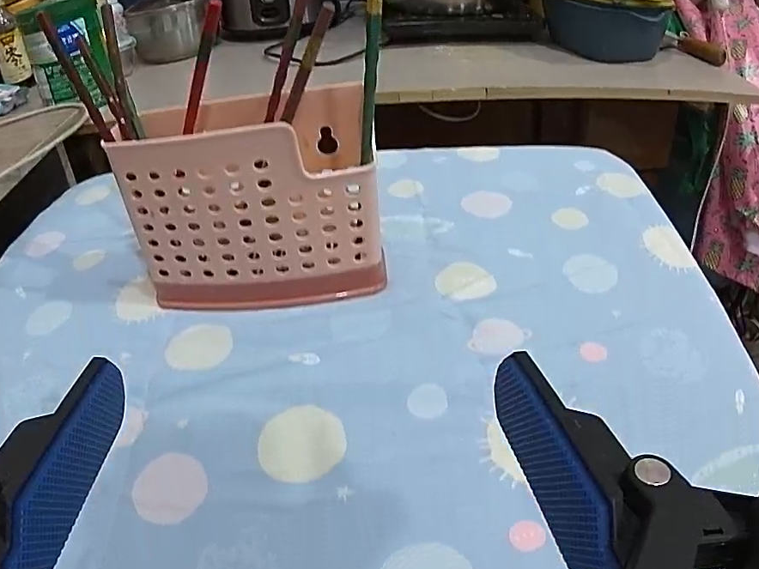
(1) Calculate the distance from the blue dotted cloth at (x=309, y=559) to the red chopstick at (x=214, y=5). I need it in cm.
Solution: 30 cm
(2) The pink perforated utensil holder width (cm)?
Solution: 18 cm
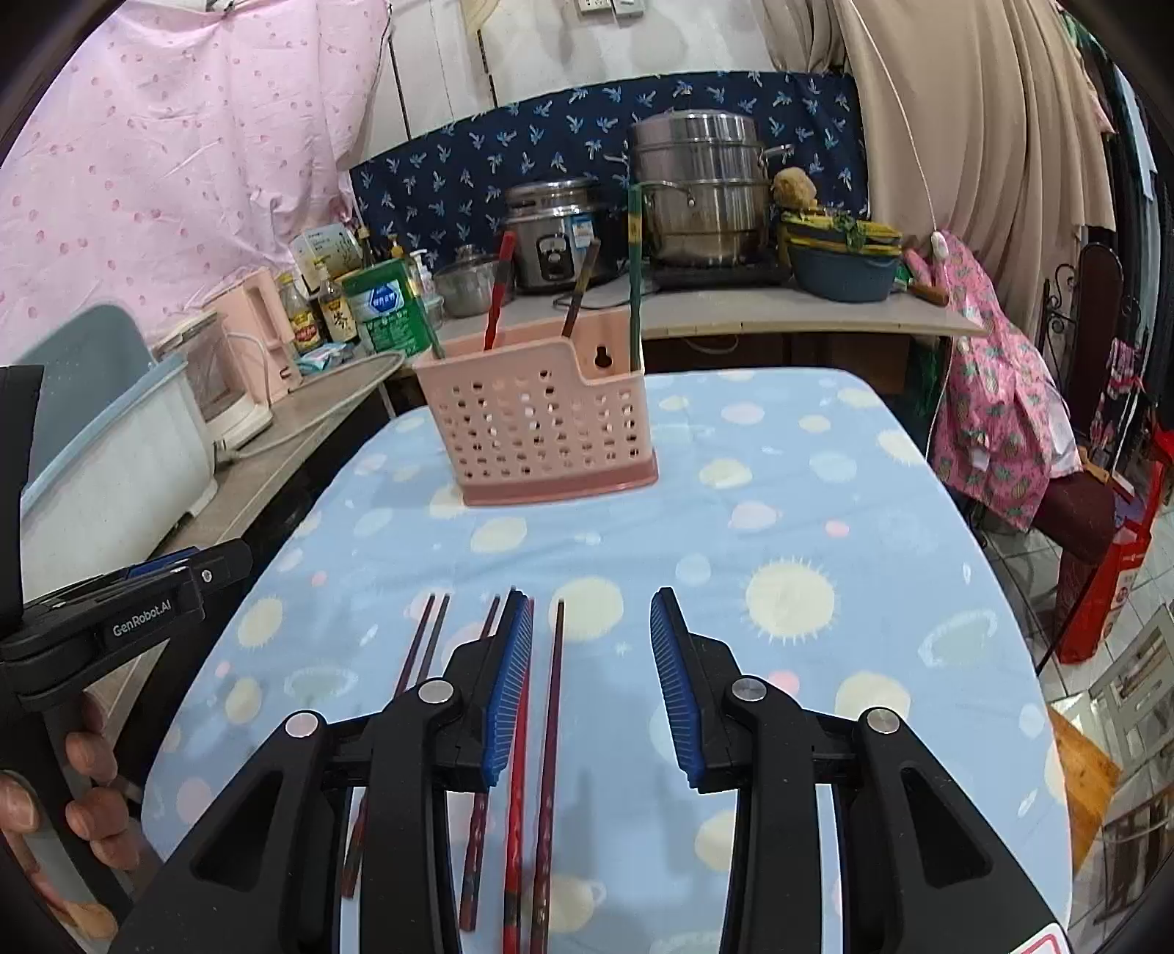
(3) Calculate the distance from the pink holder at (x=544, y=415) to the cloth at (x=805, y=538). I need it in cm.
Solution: 23 cm
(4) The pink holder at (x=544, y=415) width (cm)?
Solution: 18 cm
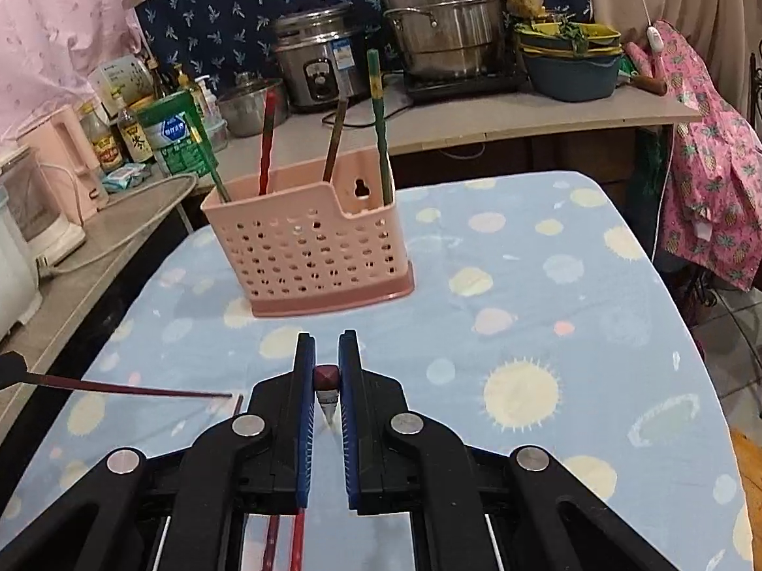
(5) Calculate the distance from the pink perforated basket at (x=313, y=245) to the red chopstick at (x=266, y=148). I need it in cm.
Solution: 10 cm
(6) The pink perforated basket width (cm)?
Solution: 18 cm
